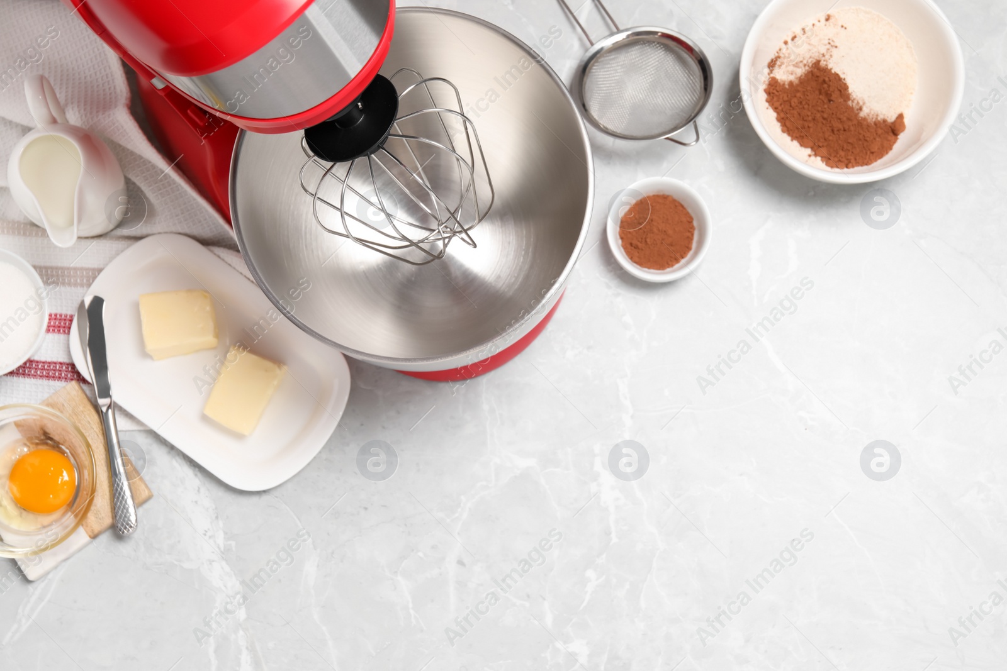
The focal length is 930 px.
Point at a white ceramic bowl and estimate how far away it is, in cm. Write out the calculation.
Location: (681, 197)
Edges: (619, 192), (702, 260)
Size in the image = sqrt((702 - 619)**2 + (260 - 192)**2) = 107 px
True size ~ 8.0 cm
Depth = focal length * true size / size in the image = 930 * 8.0 / 107 = 69.5 cm
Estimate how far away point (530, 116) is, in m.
0.620
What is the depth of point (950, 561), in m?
0.702
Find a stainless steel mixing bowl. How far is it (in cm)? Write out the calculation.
Location: (466, 277)
Edges: (294, 322), (572, 105)
Size in the image = sqrt((572 - 294)**2 + (322 - 105)**2) = 353 px
True size ~ 23.9 cm
Depth = focal length * true size / size in the image = 930 * 23.9 / 353 = 63.0 cm
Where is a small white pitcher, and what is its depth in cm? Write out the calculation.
Location: (63, 173)
Edges: (28, 78), (88, 236)
Size in the image = sqrt((88 - 28)**2 + (236 - 78)**2) = 169 px
True size ~ 11.8 cm
Depth = focal length * true size / size in the image = 930 * 11.8 / 169 = 64.9 cm
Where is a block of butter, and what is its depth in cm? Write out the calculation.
Location: (243, 390)
Edges: (224, 424), (261, 357)
Size in the image = sqrt((261 - 224)**2 + (424 - 357)**2) = 77 px
True size ~ 5.6 cm
Depth = focal length * true size / size in the image = 930 * 5.6 / 77 = 67.6 cm
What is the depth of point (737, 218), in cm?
71.1
